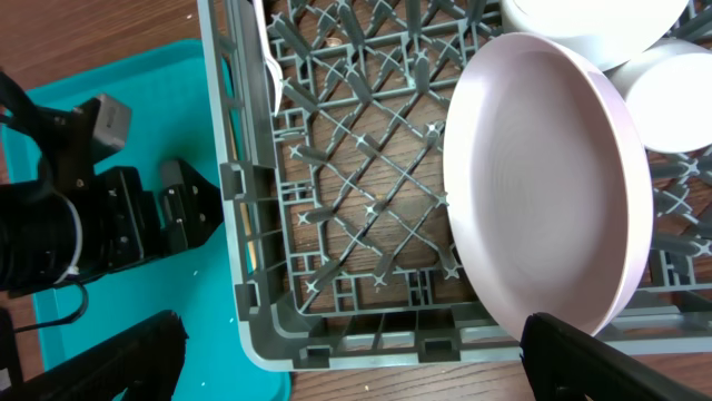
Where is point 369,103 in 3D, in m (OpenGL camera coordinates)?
(0.017, 0.093, -0.351)

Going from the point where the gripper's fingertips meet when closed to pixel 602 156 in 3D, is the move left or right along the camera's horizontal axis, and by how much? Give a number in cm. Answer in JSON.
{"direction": "right", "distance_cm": 12.0}

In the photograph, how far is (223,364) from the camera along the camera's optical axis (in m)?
0.391

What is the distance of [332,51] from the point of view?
13.72 inches

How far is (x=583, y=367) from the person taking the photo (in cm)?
7.1

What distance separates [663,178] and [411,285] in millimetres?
230

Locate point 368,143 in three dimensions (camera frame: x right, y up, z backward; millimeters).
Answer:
(15, 53, -344)

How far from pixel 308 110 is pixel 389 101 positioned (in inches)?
3.11

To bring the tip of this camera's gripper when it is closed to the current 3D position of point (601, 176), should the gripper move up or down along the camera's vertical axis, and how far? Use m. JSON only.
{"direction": "up", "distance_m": 0.046}

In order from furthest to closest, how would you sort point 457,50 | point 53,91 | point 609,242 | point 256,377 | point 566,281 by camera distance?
point 53,91
point 256,377
point 457,50
point 566,281
point 609,242

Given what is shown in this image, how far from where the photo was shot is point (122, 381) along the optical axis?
0.233ft

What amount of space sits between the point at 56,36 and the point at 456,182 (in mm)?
498

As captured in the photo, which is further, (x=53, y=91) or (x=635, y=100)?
(x=53, y=91)

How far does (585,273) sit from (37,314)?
22.10 inches

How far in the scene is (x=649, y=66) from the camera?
0.213 meters

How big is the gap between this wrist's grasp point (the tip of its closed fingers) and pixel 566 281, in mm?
167

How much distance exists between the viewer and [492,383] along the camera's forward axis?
13.47 inches

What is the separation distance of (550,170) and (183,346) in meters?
0.208

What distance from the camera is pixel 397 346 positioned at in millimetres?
284

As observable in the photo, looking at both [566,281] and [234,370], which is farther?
[234,370]

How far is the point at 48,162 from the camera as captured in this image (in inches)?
9.55

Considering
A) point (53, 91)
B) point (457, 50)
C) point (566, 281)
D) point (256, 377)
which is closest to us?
point (566, 281)

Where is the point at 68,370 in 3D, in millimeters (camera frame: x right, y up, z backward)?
(-49, -30, -62)

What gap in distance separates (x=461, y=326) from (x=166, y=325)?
0.249 m

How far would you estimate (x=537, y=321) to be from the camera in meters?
0.088

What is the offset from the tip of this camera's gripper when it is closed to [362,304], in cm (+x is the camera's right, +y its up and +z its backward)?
(0.9, -7.0, -26.3)
